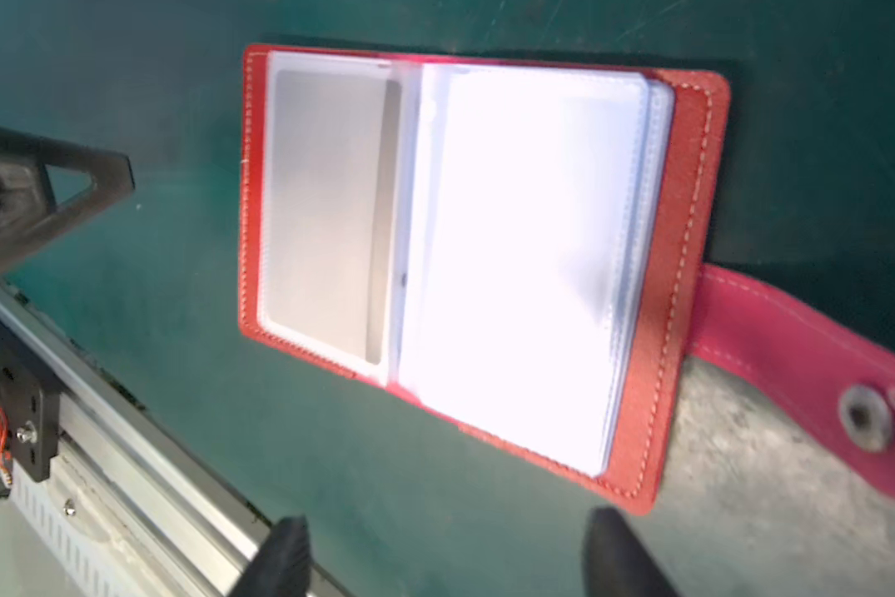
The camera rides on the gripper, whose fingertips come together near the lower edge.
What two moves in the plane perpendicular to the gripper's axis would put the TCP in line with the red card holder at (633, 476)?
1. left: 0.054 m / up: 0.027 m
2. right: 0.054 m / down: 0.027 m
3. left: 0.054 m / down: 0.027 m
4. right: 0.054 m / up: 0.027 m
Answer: 2
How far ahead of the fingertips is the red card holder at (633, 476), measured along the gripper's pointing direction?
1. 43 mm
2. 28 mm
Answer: 1
